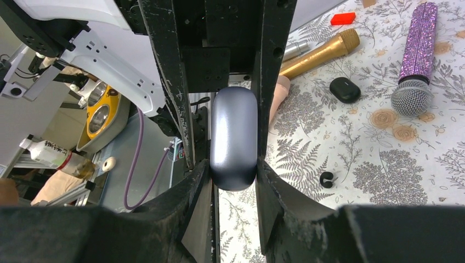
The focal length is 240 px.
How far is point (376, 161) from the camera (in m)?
0.36
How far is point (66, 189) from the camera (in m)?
1.18
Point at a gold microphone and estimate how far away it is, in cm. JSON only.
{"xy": [341, 45], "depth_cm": 48.2}
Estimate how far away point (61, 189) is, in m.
1.21
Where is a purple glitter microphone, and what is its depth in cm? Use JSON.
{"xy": [412, 95], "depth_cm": 33.5}
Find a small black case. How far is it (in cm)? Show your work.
Location: (344, 90)
Opposite edges: (334, 79), (356, 101)
Size in the image = √((356 − 334)² + (101 − 79)²) = 31 px
Real size ≈ 6.1 cm
Distance from the camera = focal length × real size ÷ size in the image = 240 × 6.1 ÷ 31 = 47.2 cm
